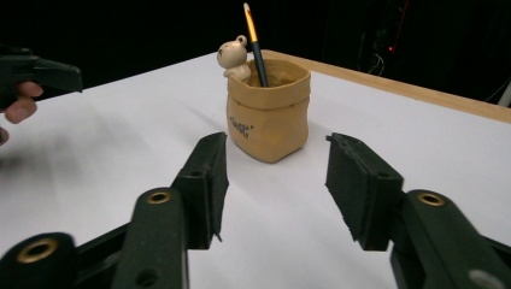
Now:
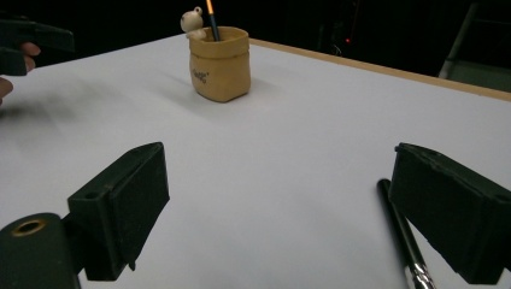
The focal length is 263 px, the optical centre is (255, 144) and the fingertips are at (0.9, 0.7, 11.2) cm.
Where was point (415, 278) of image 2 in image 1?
out of view
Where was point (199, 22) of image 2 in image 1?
[242, 56]
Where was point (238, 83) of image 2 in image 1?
[292, 139]
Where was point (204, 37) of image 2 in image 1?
[247, 77]
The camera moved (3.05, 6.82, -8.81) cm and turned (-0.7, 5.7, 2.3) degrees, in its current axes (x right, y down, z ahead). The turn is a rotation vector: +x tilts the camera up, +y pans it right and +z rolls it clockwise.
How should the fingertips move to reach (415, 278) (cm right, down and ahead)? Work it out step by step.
In image 1: out of view, so can't triangulate
Estimated depth ≈ 13.9 cm
Right of the camera ≈ 8.6 cm
Down from the camera ≈ 7.2 cm
From the fingertips = (right, down, depth) − fingertips = (8.6, 7.2, 13.9) − (0.9, 0.7, 11.2) = (7.7, 6.5, 2.7) cm
Between the fingers? no
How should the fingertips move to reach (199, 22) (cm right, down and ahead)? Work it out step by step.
In image 1: (242, 56)
Lens distortion: small
With the camera's turn undone = (242, 56) rotated by (0.7, -5.7, -2.3) degrees = (212, 53)
Disparity in y = 53 − 22 = 31 px
Pixels from centre = 53 − 144 = -91 px
Depth = (focal length × move down − pixels from centre × move ahead) / disparity = (263 × 6.82 − (-91) × (-8.81)) / 31 = (1793.66 − 801.71) / 31 = 991.95 / 31 = 32.0 cm
Right of the camera ≈ -6.8 cm
Down from the camera ≈ -15.0 cm
From the fingertips = (right, down, depth) − fingertips = (-6.8, -15.0, 32.0) − (0.9, 0.7, 11.2) = (-7.7, -15.7, 20.8) cm
Between the fingers? no
